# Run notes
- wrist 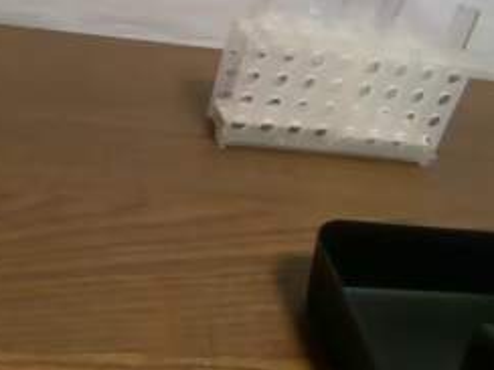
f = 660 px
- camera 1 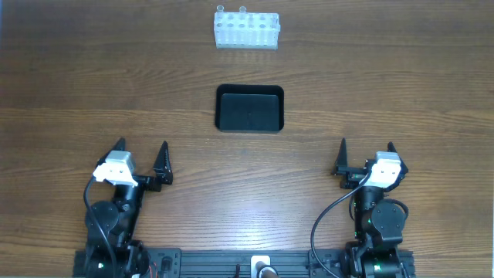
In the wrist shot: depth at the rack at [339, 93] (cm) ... 50.7
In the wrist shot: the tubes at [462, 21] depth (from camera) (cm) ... 71.2
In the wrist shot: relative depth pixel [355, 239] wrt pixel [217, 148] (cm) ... -11.0
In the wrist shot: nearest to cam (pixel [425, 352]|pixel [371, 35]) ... pixel [425, 352]
